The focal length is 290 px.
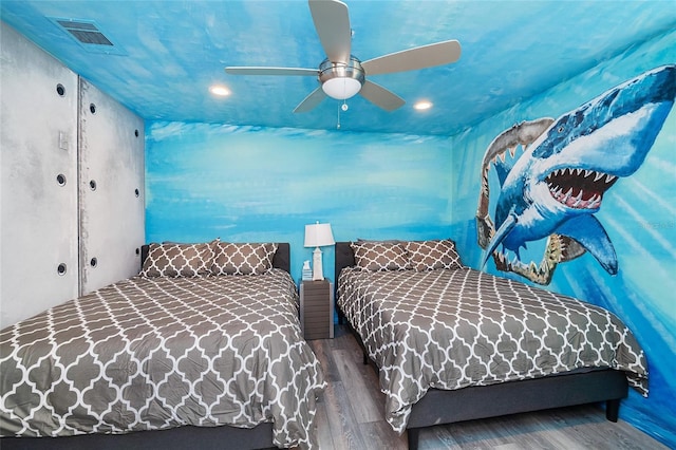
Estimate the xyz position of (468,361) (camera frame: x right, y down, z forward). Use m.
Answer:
(0.71, 0.74, 1.56)

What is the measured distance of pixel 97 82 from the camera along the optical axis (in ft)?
7.75

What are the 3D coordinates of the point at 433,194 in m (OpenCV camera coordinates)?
(1.26, -0.40, 3.81)

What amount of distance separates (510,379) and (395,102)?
184 cm

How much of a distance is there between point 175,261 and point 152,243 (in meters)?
0.62

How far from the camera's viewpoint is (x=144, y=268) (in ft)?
9.25

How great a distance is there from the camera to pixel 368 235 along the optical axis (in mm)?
3674

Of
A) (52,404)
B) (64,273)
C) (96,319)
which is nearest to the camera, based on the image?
(52,404)

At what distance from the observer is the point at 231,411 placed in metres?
1.35

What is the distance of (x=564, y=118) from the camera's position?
2.29 meters

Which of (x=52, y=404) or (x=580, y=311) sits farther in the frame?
(x=580, y=311)

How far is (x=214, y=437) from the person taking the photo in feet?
4.53

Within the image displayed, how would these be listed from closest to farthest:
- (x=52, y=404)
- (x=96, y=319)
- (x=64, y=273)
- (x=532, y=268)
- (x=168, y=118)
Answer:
1. (x=52, y=404)
2. (x=96, y=319)
3. (x=64, y=273)
4. (x=532, y=268)
5. (x=168, y=118)

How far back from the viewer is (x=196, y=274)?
2.81m

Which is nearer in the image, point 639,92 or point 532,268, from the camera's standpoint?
point 639,92

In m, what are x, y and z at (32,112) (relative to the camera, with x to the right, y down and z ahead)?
(-1.94, -0.71, 1.83)

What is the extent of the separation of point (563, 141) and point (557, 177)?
0.29 meters

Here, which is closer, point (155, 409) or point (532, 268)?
point (155, 409)

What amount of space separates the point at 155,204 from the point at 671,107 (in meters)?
4.32

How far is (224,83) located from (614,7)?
2493 millimetres

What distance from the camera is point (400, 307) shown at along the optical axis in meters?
1.87

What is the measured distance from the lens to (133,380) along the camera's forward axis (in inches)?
50.8

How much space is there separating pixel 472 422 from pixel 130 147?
12.3 ft
